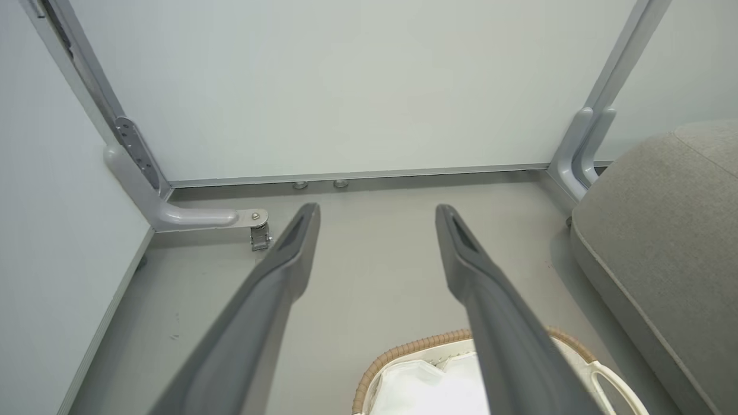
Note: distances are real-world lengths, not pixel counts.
Distance between point x=303, y=326 and point x=388, y=197 please

37.0 cm

Point x=120, y=265: more than 23 cm from the lens or not? Write 1 for yes and 0 for no.

1

Is point x=388, y=197 more distant from the camera than 100 cm? Write 1 for yes and 0 for no.

0

So how far is point x=345, y=399 from point x=56, y=136?

52.8 cm

How far from the camera would you say point x=204, y=149 is?

58.8 cm

Can you tell how far point x=345, y=399 is from the camera?

43.3 cm

How far from the camera would you say point x=303, y=326 is?

50.7 cm

Please compute the straight-line distance between point x=204, y=149 and point x=289, y=62.

25.8 cm

